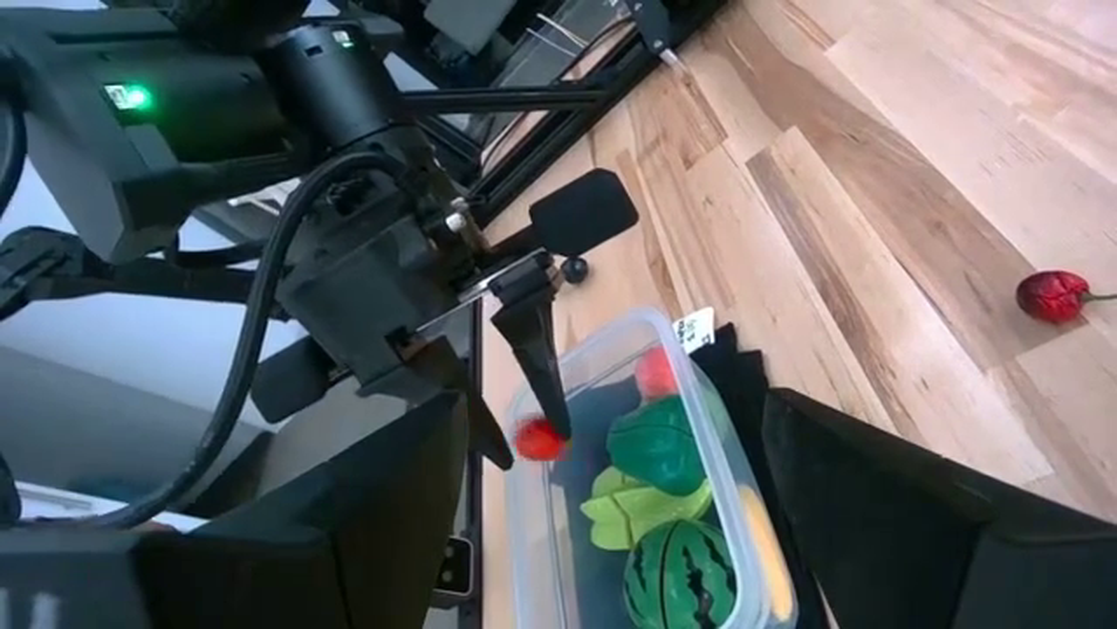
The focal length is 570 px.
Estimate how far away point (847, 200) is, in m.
0.346
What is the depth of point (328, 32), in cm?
19.5
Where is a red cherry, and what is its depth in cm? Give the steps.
Position in the image: (541, 446)
Edges: (521, 422), (553, 460)
Apparent size = sqrt((553 - 521)**2 + (460 - 422)**2) = 50 px
True size ~ 2.2 cm
Depth = focal length * true size / apparent size = 570 * 2.2 / 50 = 25.1 cm
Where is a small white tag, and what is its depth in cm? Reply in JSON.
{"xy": [695, 324], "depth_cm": 38.6}
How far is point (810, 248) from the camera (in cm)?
35.0
